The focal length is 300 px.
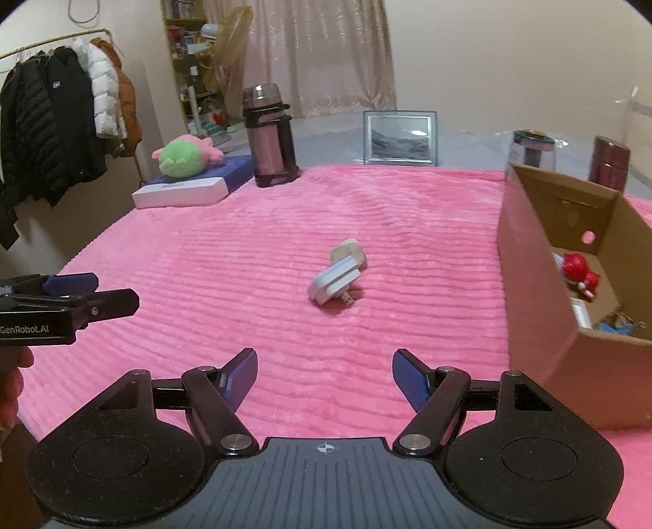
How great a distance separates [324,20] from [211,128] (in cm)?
114.8

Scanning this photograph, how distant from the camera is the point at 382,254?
0.471 m

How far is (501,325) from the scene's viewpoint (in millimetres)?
318

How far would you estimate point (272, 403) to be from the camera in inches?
11.38

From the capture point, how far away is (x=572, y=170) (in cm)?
72.1

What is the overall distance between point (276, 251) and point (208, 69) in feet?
6.170

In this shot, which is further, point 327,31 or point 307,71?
point 307,71

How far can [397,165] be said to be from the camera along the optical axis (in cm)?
82.3

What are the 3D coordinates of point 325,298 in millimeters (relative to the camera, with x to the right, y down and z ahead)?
(3, 22, 381)

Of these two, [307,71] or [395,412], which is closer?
[395,412]

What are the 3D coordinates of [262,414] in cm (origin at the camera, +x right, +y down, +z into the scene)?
(-6.1, 13.3, 28.0)

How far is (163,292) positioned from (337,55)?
6.696ft

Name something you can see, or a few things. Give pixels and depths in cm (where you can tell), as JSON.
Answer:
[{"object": "white plug adapter", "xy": [334, 283], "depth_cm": 37.0}, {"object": "small cream block", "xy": [346, 252]}, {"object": "open cardboard box", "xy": [538, 269], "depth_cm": 22.5}]

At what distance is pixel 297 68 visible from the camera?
5.953ft

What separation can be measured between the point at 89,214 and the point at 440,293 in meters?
1.746

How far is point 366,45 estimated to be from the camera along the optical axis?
157.9 cm

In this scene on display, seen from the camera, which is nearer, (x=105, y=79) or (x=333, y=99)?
(x=105, y=79)

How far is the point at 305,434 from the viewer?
255 millimetres
